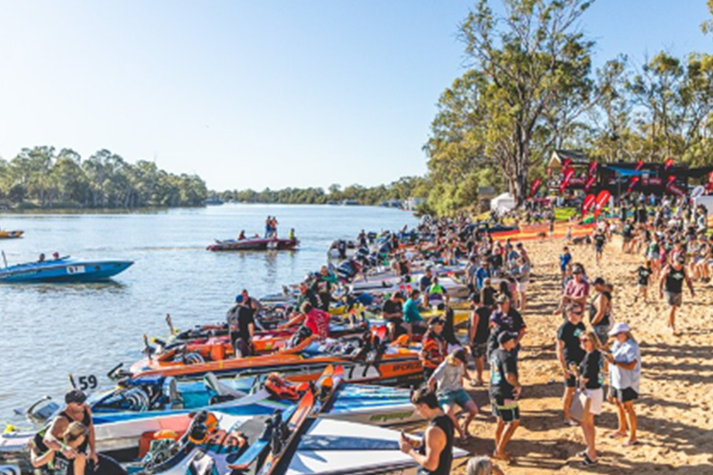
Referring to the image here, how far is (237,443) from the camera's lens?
7393 mm

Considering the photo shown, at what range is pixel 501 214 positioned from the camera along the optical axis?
186ft

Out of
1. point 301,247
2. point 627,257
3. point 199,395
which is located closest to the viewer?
point 199,395

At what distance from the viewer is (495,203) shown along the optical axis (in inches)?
2343

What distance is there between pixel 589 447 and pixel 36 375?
48.2ft

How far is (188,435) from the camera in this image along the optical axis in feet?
24.3

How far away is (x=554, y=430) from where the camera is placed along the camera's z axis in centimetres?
889

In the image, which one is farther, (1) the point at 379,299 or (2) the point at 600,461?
(1) the point at 379,299

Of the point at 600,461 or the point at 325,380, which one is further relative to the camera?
the point at 325,380

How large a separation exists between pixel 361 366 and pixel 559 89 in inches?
1755

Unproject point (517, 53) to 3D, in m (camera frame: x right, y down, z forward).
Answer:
(13.27, -15.17, 47.74)

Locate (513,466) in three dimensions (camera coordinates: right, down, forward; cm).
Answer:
(218, 319, 785)

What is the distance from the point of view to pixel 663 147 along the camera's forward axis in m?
58.2

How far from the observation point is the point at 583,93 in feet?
181

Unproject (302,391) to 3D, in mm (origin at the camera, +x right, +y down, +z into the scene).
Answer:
(-942, 2686, 9966)

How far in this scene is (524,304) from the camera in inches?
738

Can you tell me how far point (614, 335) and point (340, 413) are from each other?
4.23 metres

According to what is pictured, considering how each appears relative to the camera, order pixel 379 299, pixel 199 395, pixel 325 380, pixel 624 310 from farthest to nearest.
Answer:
pixel 379 299, pixel 624 310, pixel 199 395, pixel 325 380

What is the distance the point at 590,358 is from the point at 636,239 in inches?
933

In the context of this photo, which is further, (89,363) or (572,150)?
(572,150)

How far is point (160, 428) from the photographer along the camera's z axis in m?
8.71

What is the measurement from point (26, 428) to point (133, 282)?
21880 millimetres

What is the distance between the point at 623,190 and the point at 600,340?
27727 mm
